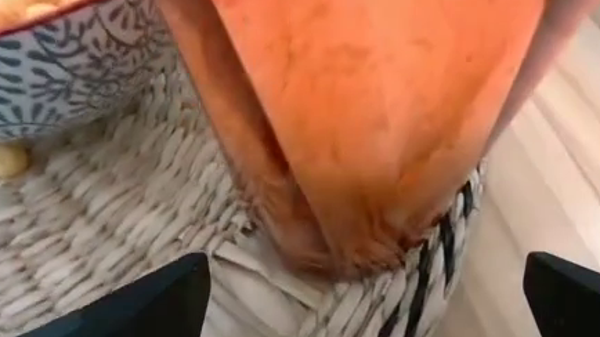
How far apart are the point at [340, 87] and the point at [105, 217] in real space, point to point? [meters] Answer: 0.103
What is the distance between the camera and the point at [111, 221]? [meters] Answer: 0.143
Can you tell if the point at [340, 87] is more than 0.12 metres away from the camera? (yes/no) Answer: no
If I'm looking through this camera, how far away is the point at [418, 158]? [meters] Answer: 0.082
Let me know the depth of the point at [260, 245]. [meters] Answer: 0.138
I want the depth gap: how far behind the point at [38, 47] is the point at [105, 217]? [meters] Answer: 0.032
Could you work out the distance between the point at [260, 245] and the point at [418, 158]? [meters] Answer: 0.070
